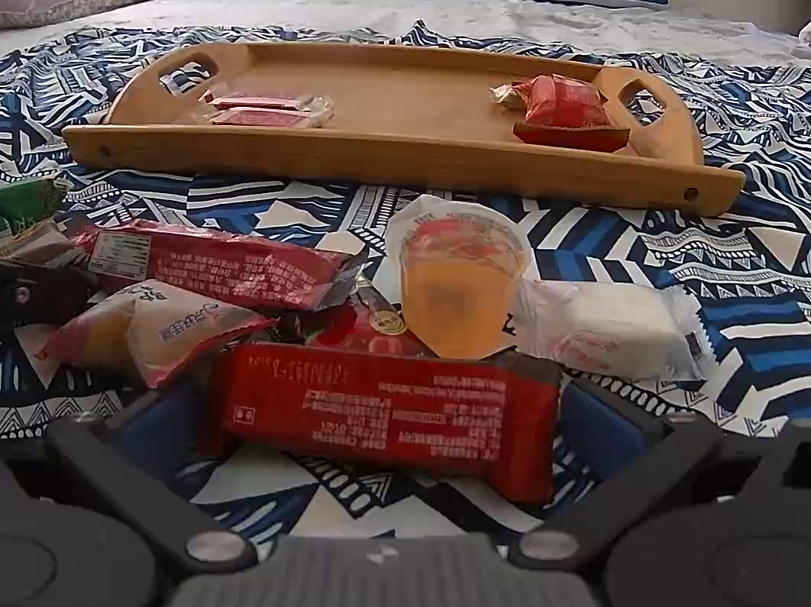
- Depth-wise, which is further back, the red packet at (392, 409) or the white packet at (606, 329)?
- the white packet
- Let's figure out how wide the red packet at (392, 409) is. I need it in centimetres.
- 2.6 centimetres
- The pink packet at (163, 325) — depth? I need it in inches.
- 6.0 inches
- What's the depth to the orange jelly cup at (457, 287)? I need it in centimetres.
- 17.0 centimetres
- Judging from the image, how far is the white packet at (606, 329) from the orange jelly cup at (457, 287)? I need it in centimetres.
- 4.7 centimetres
